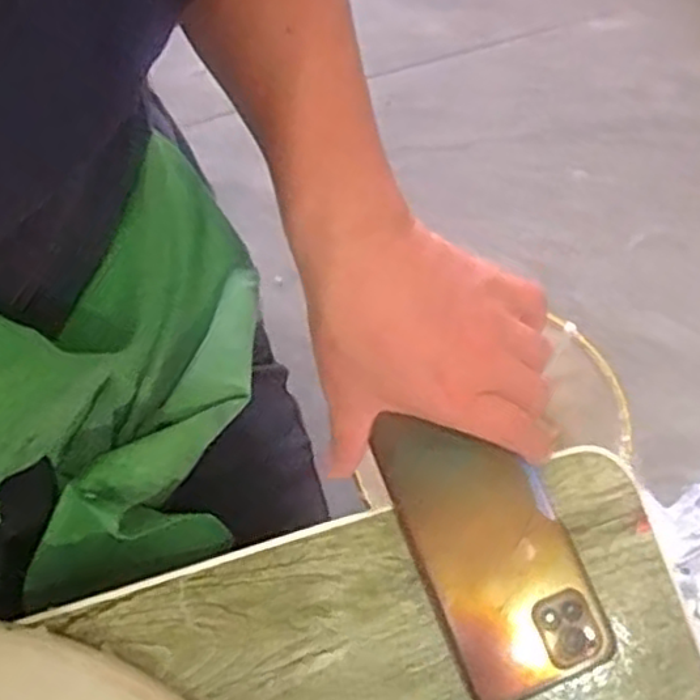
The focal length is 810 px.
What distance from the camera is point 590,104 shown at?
105.4 cm

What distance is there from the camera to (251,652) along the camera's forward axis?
16.19 inches

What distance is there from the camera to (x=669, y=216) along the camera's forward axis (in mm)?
1016

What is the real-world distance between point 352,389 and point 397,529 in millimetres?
84

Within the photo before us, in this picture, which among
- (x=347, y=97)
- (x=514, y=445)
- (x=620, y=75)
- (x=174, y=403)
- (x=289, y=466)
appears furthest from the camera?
(x=620, y=75)

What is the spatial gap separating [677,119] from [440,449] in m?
0.810

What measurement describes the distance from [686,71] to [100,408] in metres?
0.940

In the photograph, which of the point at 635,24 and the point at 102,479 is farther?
the point at 635,24

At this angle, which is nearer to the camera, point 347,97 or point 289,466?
point 347,97

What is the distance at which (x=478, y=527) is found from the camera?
41.8 centimetres

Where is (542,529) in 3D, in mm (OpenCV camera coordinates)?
(99, 93, 418)

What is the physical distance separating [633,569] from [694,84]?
33.69 inches

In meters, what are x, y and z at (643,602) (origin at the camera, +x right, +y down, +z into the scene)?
(0.152, 0.131, 0.418)

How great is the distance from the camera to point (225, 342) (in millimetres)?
472

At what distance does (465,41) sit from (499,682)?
90.2 cm

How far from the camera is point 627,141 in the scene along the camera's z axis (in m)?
1.028

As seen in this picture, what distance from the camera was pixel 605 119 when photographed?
1.045m

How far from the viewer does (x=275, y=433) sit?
548 millimetres

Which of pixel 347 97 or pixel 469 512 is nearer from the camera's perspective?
pixel 347 97

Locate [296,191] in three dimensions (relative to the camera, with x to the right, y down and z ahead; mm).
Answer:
(-24, -72, 367)

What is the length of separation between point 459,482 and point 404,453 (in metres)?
0.032

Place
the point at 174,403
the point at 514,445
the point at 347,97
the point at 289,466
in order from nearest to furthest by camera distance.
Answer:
the point at 347,97
the point at 514,445
the point at 174,403
the point at 289,466

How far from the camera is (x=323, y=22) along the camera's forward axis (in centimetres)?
36.0
